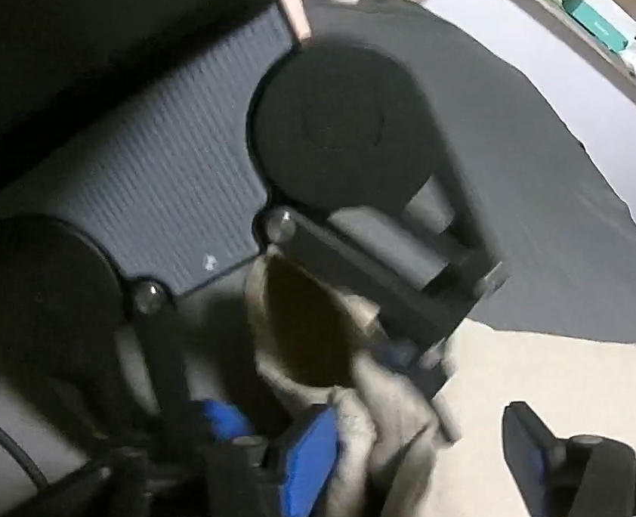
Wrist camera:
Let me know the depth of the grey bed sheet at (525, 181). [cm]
About 56 centimetres.
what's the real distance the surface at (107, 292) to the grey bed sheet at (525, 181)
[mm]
About 524 millimetres.
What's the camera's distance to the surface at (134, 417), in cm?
About 13 centimetres.
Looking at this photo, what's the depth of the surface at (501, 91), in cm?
About 77 centimetres.
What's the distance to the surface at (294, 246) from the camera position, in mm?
About 122 millimetres.
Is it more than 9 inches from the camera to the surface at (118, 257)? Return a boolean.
False
